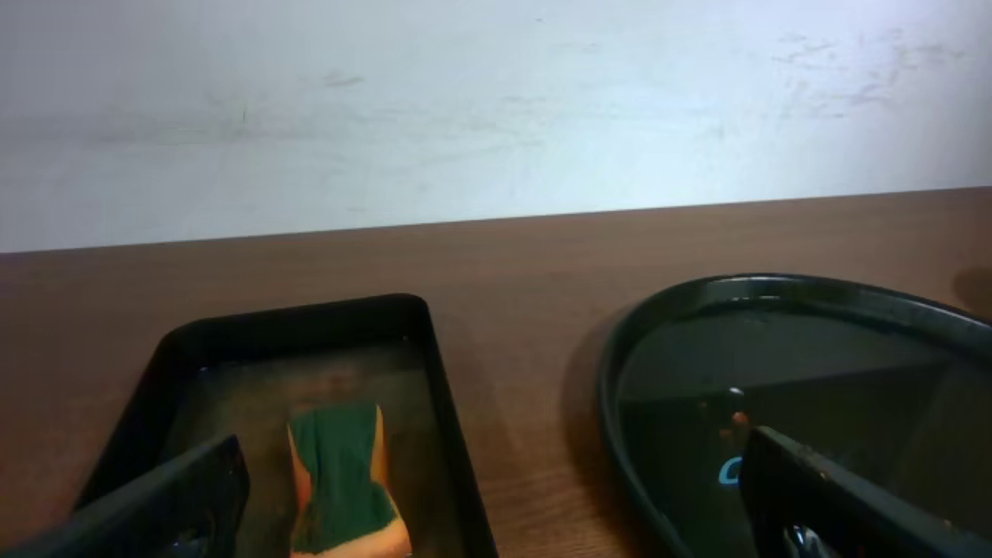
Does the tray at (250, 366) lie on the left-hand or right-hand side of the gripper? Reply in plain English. It's left for the tray at (250, 366).
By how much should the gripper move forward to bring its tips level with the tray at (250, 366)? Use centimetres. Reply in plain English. About 24.2cm along the axis.
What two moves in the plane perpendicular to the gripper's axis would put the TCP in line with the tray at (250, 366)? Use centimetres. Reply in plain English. It's 18.7cm to the left and 15.4cm down in the gripper's frame.
